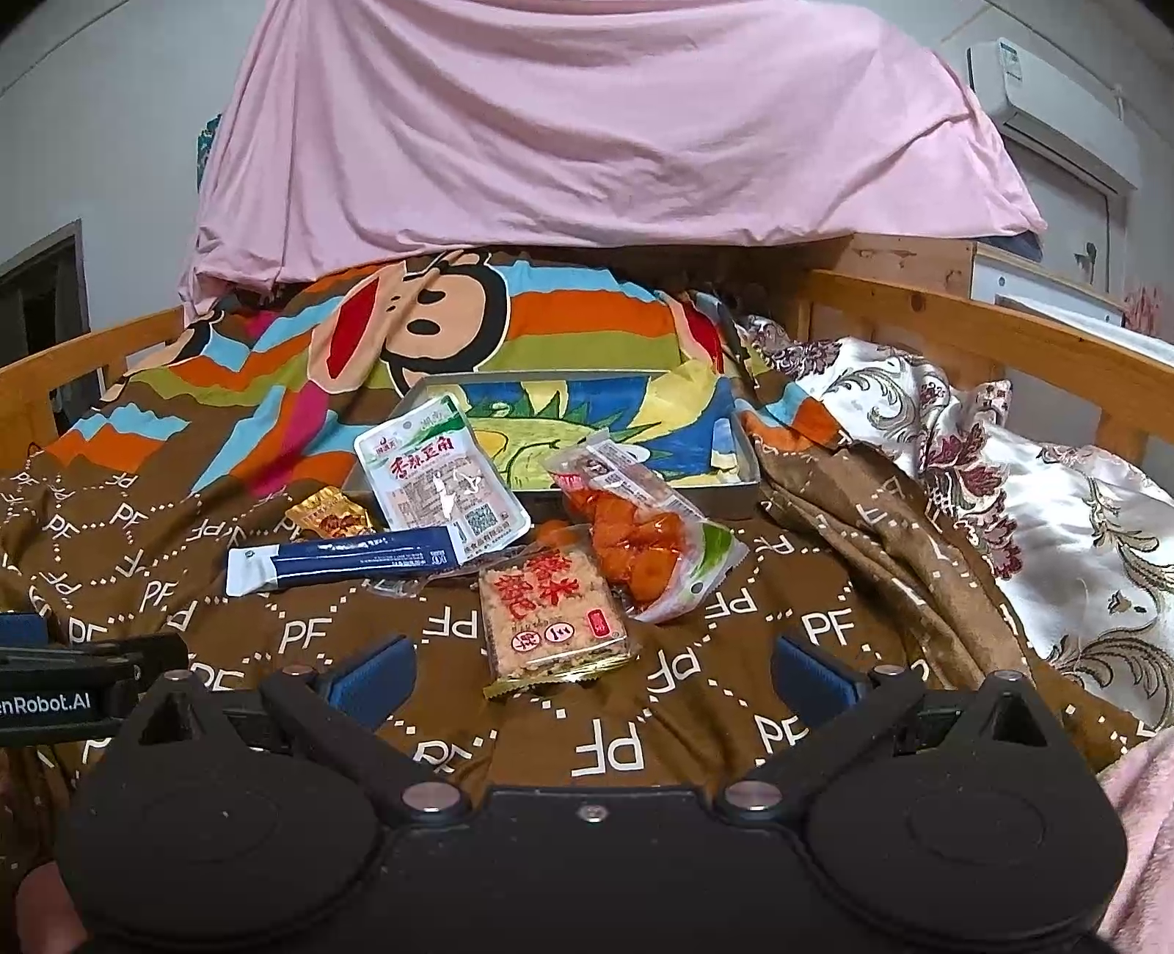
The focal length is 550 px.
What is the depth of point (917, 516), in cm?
31.8
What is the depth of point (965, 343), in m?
0.464
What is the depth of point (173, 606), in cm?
27.6
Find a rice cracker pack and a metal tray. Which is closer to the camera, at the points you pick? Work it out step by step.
Rice cracker pack: pixel (555, 613), depth ≈ 30.3 cm
Metal tray: pixel (745, 492), depth ≈ 42.0 cm
Depths: 30.3 < 42.0
Closer: rice cracker pack
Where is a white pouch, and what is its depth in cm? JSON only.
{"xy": [441, 478], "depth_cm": 42.3}
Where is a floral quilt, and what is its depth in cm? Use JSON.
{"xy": [1065, 514], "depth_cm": 24.4}
